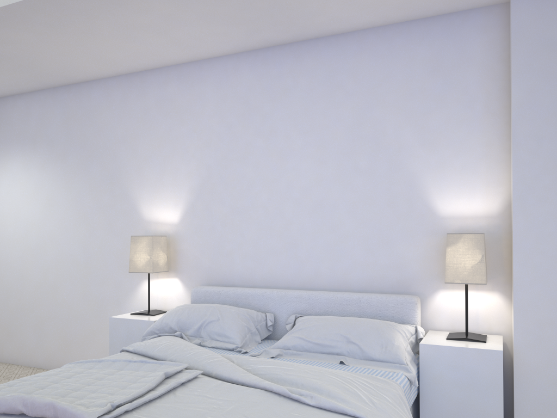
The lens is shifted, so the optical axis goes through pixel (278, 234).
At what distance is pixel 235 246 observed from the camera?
3.49 m

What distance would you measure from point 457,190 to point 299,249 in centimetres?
107

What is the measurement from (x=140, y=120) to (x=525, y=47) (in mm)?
2757

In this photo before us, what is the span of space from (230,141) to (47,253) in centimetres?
206

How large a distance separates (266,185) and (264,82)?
73cm

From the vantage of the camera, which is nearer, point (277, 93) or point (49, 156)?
point (277, 93)

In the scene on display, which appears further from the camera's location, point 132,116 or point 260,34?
point 132,116

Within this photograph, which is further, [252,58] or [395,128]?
[252,58]

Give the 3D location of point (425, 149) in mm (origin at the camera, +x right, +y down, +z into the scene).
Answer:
(897, -521, 2935)

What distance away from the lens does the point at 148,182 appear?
3.82 metres

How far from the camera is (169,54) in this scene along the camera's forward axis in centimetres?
351

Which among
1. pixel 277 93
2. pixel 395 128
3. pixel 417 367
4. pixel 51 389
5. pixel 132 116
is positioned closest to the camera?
pixel 51 389

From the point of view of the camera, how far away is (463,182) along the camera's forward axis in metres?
2.84

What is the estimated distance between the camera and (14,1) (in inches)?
108

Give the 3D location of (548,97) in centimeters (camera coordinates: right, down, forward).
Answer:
(134, -69, 240)

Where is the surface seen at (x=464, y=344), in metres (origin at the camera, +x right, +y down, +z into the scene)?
(0.97, 0.57, 2.52)

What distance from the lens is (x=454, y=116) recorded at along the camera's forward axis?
2.87 metres

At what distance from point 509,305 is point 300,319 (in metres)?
1.20

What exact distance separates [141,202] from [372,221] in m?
1.88

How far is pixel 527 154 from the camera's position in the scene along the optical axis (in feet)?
8.00

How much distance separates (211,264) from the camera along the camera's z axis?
357 centimetres

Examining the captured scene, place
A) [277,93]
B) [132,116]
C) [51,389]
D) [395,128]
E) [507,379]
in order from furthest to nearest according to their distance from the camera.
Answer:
[132,116] > [277,93] > [395,128] > [507,379] > [51,389]

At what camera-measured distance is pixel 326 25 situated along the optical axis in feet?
9.97
